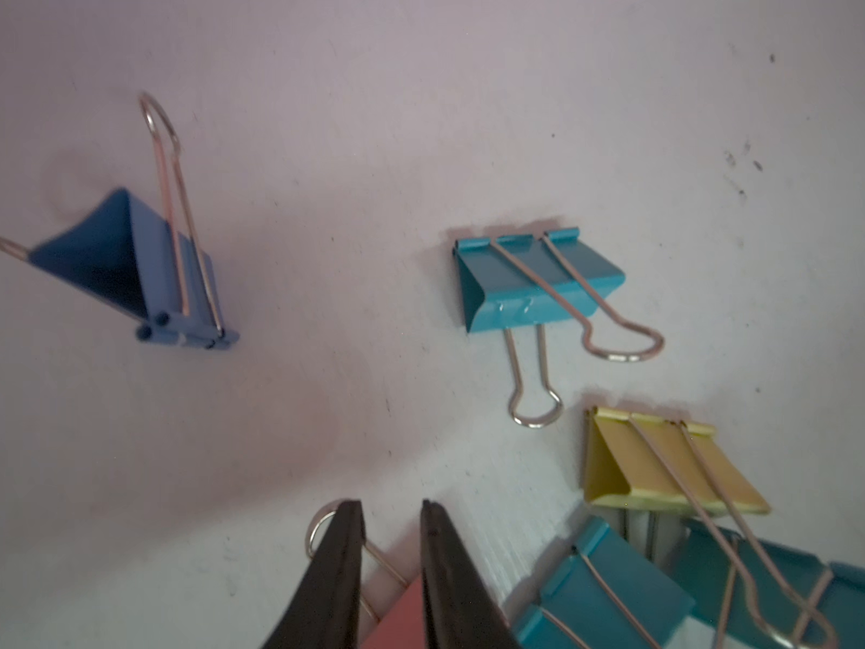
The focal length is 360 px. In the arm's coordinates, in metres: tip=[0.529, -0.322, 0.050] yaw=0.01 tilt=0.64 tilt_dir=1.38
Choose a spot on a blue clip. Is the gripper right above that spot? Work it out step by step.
Blue clip: at (607, 623)
Going straight down, the gripper lands at: (373, 484)
Gap right in the image ≈ 0.078 m
Gap up in the image ≈ -0.041 m
Image right, in the arm's axes = (cos(yaw), sin(yaw)) = (cos(0.01), sin(0.01)) = (1.000, 0.010)
Image up, in the arm's axes = (-sin(yaw), cos(yaw)) = (-0.010, 1.000)
Move = gap right × image right + gap up × image up = 0.078 × (1.000, 0.010) + (-0.041) × (-0.010, 1.000) = (0.078, -0.040) m
Goal = tip + move = (0.529, -0.322) + (0.078, -0.040) = (0.607, -0.362) m
Distance to move = √(0.078² + (-0.040)²) = 0.088 m
Lined up (within 0.02 m)? 0.088 ≥ 0.02, so no
